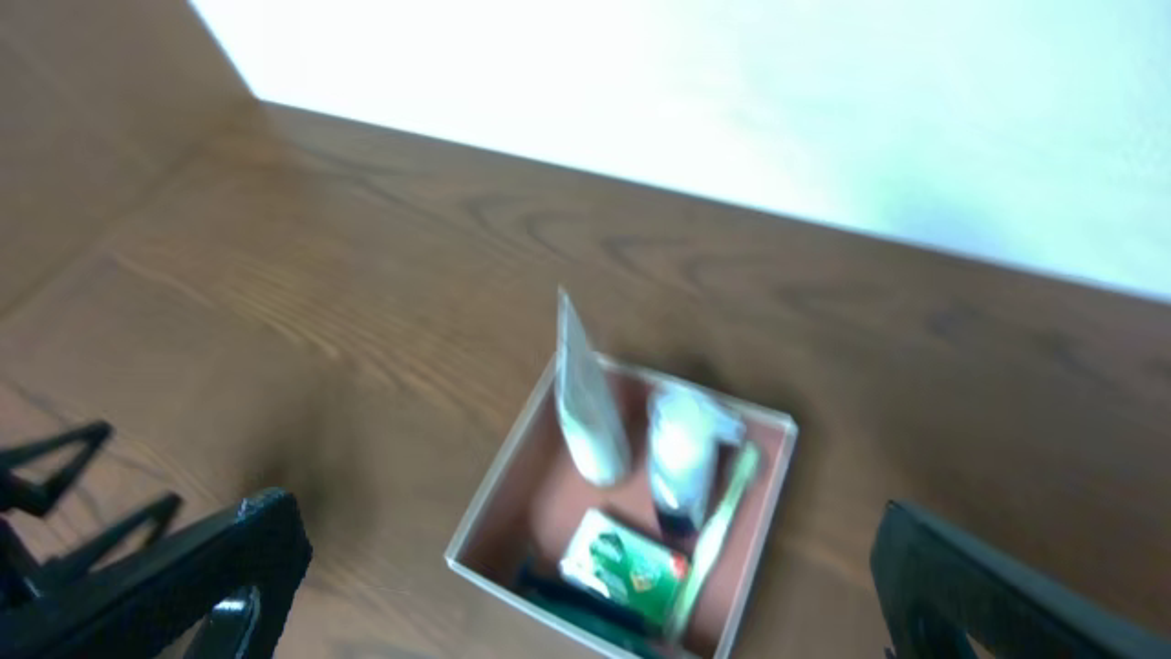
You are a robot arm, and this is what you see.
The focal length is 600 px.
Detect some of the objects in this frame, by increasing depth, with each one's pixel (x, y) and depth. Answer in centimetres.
- white plastic bottle: [593, 432]; 40.4 cm
- green and white packet: [626, 568]; 45.0 cm
- light green toothbrush: [710, 540]; 46.2 cm
- open cardboard box: [531, 502]; 51.4 cm

